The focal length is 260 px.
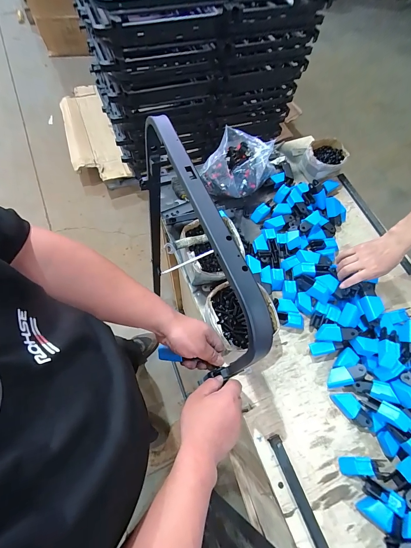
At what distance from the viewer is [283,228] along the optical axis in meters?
0.771

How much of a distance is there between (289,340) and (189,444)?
0.371 metres

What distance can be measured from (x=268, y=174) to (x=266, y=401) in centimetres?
63.6

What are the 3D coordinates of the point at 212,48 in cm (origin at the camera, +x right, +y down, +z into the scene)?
(3.2, -107.8, 126.2)

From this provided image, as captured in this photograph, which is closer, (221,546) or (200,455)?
(200,455)

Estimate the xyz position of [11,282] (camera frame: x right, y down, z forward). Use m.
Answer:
(-0.188, 0.009, 0.256)

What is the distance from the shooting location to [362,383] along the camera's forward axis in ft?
1.920

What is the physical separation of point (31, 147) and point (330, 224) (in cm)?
240.7

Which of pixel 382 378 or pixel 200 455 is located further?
pixel 382 378

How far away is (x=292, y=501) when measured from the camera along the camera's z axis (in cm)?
50.3

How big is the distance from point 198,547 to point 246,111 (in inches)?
74.88

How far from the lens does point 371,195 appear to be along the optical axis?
2136mm

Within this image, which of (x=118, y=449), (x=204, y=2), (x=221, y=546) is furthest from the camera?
(x=204, y=2)

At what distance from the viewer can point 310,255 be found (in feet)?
2.285

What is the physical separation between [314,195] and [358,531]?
30.08 inches

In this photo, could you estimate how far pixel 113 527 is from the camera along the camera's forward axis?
0.860 ft

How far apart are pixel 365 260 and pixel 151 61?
4.422 ft

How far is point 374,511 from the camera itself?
49.0 cm

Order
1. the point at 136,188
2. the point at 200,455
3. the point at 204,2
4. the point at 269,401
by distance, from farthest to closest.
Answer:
the point at 136,188 > the point at 204,2 > the point at 269,401 > the point at 200,455

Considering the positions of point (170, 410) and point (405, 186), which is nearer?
point (170, 410)

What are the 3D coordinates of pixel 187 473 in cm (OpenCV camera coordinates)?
(-2.2, 24.5, 32.5)

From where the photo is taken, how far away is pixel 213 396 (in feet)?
1.335

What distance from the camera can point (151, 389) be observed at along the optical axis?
125.8 centimetres
